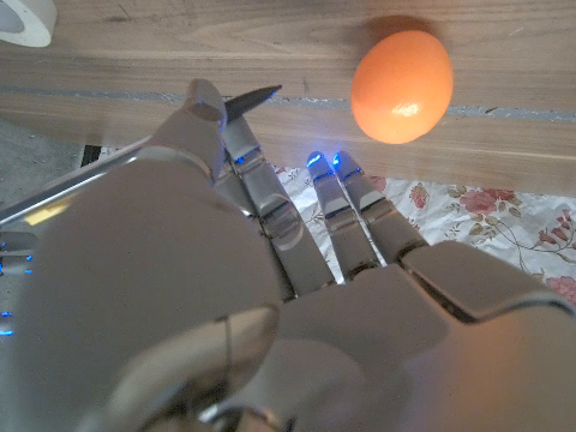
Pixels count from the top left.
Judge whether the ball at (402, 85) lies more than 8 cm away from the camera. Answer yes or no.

Yes.

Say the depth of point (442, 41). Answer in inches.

I'd estimate 7.9 in.

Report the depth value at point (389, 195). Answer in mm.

The camera is 532 mm from point (389, 195).

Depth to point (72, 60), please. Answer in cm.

Around 35.9 cm.

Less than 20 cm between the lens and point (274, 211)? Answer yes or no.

Yes.

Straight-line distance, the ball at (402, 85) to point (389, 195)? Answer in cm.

Roughly 37.8 cm.

